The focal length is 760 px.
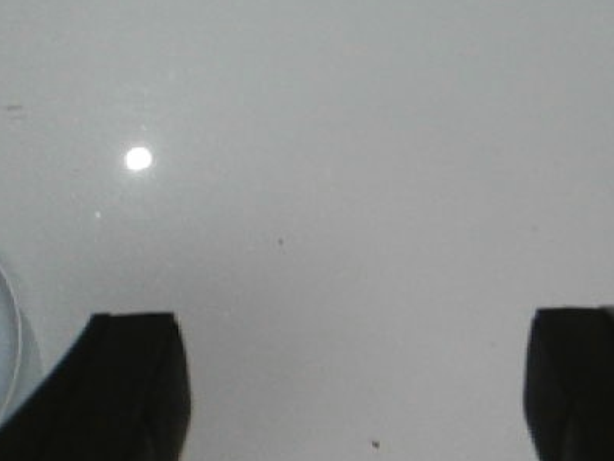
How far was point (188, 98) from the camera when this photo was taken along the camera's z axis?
20.30 inches

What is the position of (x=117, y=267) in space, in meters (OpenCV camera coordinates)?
(-0.114, 0.022, 0.468)

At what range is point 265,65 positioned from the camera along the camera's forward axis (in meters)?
0.53

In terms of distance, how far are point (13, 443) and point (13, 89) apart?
1.544 feet

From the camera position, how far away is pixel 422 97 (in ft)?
1.71

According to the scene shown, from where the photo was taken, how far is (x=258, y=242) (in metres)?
0.48

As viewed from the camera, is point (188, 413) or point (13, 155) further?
point (13, 155)

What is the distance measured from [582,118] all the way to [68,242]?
1.143 feet

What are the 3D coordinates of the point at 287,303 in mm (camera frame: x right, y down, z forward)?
(-11, 43, 462)

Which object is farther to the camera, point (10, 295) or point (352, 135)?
point (352, 135)

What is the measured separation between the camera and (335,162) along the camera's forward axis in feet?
1.64

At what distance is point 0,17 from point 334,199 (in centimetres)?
26.9

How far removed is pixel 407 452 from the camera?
1.417 feet

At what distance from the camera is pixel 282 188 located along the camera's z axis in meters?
0.49

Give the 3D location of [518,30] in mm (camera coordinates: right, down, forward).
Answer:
(156, -147, 549)

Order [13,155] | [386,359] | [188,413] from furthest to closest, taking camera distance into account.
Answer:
1. [13,155]
2. [386,359]
3. [188,413]

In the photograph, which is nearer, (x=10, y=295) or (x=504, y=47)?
(x=10, y=295)

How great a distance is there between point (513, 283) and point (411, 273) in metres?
0.06

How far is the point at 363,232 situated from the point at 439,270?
5.3 cm

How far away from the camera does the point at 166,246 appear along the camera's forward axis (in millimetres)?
474

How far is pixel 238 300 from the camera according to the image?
1.517ft

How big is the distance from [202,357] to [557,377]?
14.32 inches

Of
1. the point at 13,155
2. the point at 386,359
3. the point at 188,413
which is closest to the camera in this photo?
the point at 188,413
